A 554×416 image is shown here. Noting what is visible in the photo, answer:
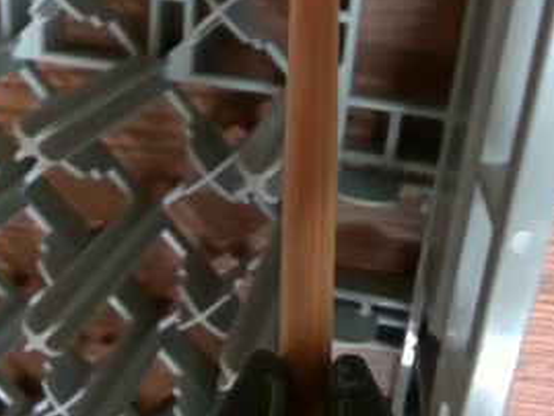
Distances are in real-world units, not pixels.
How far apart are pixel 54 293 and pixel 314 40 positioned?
4.87 inches

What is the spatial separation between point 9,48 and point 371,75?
120 mm

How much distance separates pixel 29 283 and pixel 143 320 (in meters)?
0.051

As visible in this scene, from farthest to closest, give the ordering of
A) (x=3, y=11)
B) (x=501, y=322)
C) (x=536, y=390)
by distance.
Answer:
(x=536, y=390), (x=3, y=11), (x=501, y=322)

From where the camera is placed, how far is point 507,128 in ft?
0.499

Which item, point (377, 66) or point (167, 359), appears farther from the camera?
point (167, 359)

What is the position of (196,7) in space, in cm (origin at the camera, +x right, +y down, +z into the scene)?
(-2.5, -6.4, 20.8)

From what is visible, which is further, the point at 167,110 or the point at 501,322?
the point at 167,110

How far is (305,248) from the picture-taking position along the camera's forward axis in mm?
95

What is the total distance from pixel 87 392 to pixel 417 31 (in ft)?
0.528

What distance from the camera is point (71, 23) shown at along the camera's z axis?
0.737 ft

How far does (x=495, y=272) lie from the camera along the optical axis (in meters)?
0.134

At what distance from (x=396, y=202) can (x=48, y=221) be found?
5.10 inches

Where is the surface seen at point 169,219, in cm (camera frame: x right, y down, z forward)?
(-3.9, 0.4, 25.0)

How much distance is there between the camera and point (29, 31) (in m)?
0.223

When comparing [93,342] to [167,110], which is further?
[93,342]

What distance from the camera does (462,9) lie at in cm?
20.1

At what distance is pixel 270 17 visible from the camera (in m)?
0.208

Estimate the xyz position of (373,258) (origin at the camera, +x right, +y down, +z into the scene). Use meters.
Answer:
(0.035, 0.018, 0.242)

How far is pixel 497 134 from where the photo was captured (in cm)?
15.3

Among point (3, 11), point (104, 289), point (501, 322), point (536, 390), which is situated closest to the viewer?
point (501, 322)

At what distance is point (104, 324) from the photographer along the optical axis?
0.912 feet
